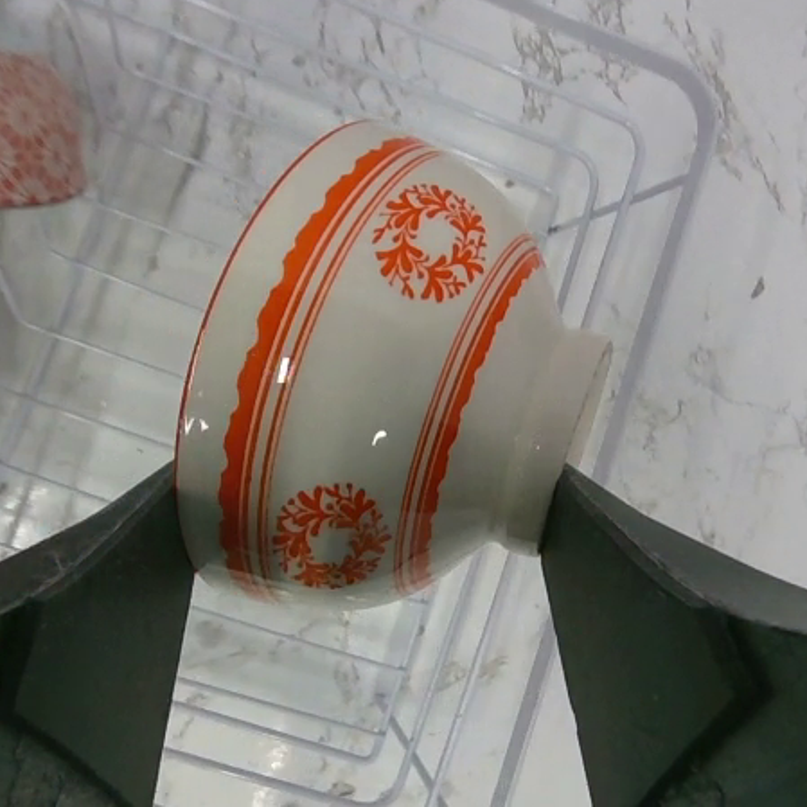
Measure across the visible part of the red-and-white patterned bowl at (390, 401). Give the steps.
Real size ≈ 8.6 cm
Edge pixels: (321, 599), (466, 166)
Size in the image = √((466 - 321)² + (599 - 166)²) = 457 px
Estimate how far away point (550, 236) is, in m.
0.350
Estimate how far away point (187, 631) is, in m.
0.319
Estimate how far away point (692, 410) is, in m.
0.355
